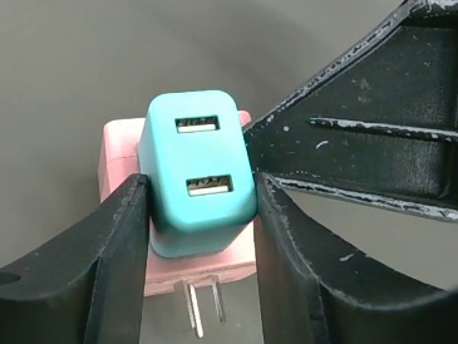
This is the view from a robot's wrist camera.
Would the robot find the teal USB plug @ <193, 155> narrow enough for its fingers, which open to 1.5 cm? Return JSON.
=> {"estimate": false}
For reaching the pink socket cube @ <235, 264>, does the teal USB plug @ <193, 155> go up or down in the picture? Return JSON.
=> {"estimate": "down"}
